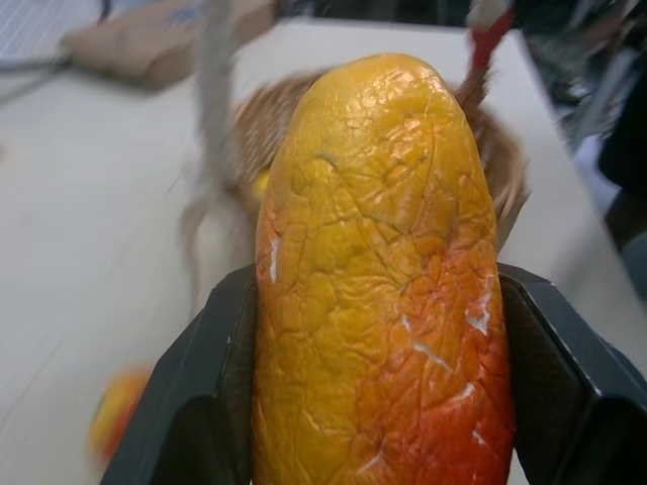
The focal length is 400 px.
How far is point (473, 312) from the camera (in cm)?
6.8
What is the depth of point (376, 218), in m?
0.068
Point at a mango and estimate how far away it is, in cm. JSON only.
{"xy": [379, 282], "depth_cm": 6.6}
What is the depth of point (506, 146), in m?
0.269
